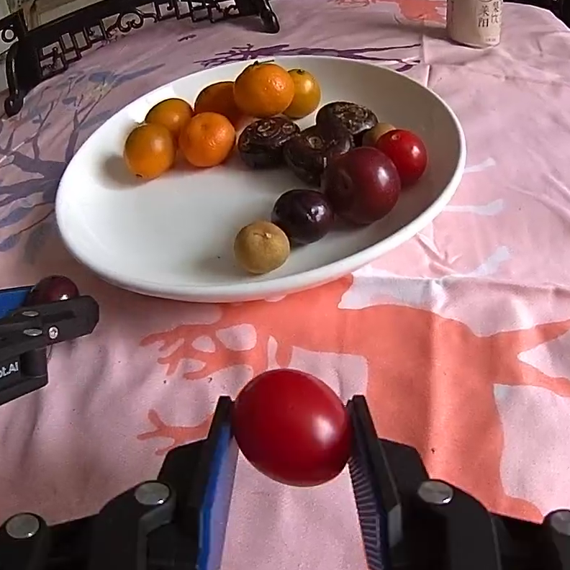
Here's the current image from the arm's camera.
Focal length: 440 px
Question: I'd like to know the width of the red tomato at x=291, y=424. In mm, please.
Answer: Maybe 29 mm.

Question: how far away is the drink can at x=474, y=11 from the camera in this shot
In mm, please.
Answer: Estimated at 378 mm.

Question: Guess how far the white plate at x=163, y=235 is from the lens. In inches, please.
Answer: That's 9.8 in.

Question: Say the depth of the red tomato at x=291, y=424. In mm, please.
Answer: 102 mm from the camera.

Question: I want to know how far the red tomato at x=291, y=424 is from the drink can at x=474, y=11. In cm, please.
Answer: Estimated: 47.9 cm.

